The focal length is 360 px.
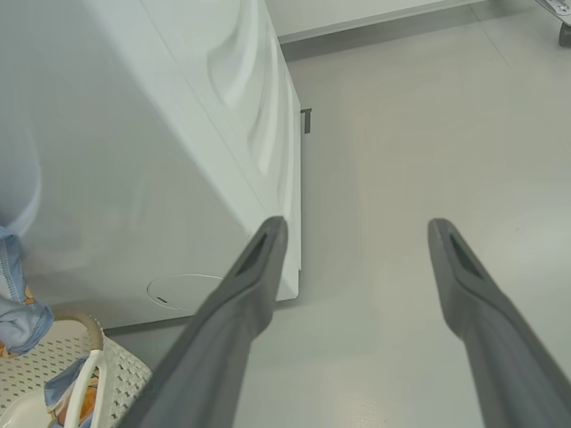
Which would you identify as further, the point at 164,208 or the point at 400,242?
the point at 400,242

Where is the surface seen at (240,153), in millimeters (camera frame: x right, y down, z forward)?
(-43, -60, 362)

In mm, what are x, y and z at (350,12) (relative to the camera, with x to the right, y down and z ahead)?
(137, -436, 746)

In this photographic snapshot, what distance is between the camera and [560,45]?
649 mm

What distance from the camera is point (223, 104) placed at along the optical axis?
0.341 metres

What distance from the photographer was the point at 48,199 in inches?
12.33

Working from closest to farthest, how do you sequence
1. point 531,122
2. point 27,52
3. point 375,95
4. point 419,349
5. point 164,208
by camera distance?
point 27,52 < point 164,208 < point 419,349 < point 531,122 < point 375,95

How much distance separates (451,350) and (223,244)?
0.915 feet

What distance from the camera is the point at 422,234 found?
496 mm

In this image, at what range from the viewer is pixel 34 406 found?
52.7 cm

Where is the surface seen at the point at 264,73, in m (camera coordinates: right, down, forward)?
(-0.030, -0.194, 0.497)

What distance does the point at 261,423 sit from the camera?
0.422m

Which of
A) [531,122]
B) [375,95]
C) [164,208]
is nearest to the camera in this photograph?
[164,208]

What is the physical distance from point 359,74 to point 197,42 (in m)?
0.565

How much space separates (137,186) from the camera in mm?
301

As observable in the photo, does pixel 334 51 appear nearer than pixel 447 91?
No

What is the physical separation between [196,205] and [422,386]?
0.994 ft

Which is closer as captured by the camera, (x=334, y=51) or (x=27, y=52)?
(x=27, y=52)

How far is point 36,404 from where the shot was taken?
527mm

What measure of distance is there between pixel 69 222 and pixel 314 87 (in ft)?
1.988

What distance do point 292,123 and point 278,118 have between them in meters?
0.100

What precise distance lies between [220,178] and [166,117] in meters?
0.074

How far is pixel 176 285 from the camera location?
0.429 m
